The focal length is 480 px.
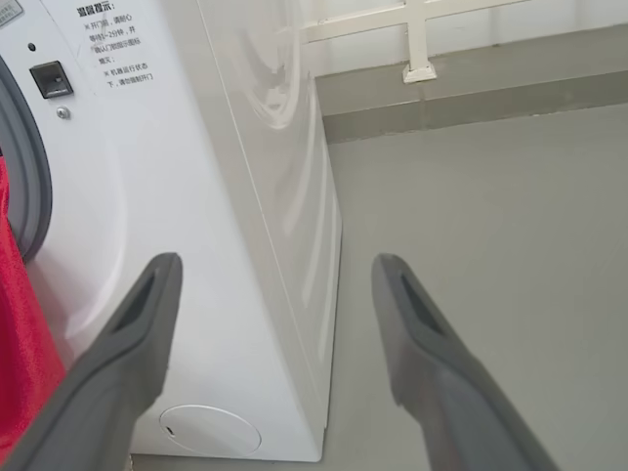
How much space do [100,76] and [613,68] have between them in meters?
0.973

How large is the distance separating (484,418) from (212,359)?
0.345m

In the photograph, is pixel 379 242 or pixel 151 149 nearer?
pixel 151 149

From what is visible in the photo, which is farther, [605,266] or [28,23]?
[605,266]

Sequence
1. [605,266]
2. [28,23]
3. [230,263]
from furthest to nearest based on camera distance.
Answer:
[605,266] > [230,263] > [28,23]

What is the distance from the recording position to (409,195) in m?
0.853

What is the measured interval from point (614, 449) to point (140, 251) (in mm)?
463

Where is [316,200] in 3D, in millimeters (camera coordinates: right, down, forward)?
(3, -41, 569)

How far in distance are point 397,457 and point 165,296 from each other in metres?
0.479

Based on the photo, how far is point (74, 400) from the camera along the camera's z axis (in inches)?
2.54

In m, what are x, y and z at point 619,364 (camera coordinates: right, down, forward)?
(0.319, 0.135, 0.546)

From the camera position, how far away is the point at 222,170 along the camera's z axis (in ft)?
0.918

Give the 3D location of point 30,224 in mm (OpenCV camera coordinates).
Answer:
(-213, -7, 338)

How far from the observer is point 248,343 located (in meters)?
0.372

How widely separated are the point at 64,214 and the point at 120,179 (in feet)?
0.255

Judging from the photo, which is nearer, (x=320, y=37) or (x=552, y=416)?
(x=552, y=416)

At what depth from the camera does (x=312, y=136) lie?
564mm

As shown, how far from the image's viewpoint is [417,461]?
49.9 centimetres

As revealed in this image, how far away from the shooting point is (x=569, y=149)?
876 millimetres

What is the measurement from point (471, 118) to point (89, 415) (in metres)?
1.005

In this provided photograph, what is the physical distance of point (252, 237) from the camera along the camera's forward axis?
324 millimetres

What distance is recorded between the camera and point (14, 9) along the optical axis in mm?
237

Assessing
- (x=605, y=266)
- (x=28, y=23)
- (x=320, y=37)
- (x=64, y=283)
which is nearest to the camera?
(x=28, y=23)
